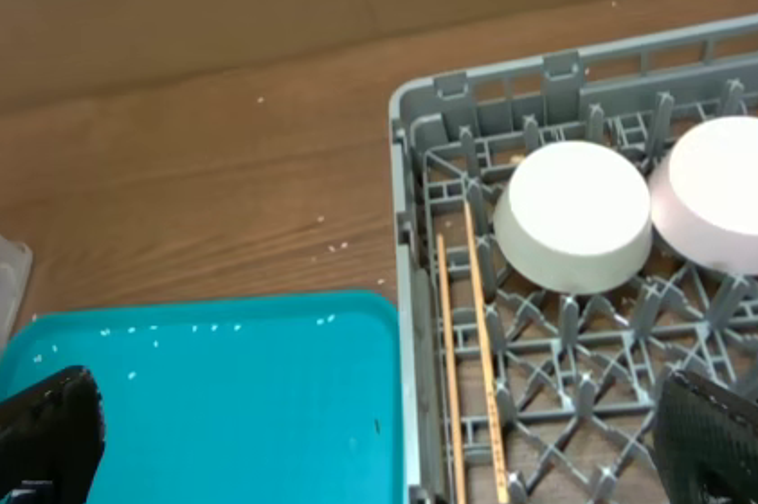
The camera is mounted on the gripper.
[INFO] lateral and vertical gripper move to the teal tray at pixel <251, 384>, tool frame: left 0.111 m, down 0.294 m
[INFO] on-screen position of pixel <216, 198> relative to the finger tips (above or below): above
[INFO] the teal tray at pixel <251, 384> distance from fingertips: 0.445 m
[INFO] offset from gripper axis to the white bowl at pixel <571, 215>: right 0.136 m, down 0.118 m
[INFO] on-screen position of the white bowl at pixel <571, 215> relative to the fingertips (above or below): above
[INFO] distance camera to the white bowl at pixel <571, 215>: 0.412 m
